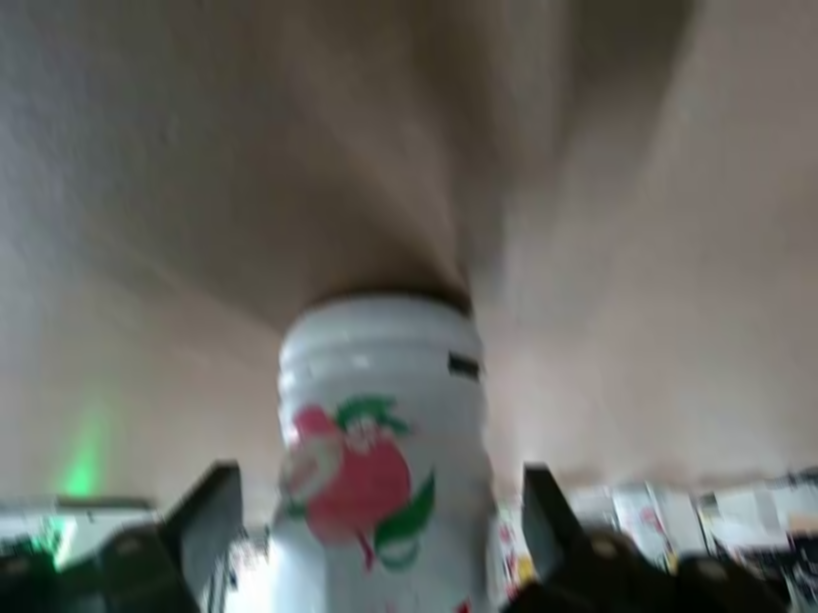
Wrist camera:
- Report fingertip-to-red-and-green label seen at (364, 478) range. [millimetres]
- About 40 millimetres.
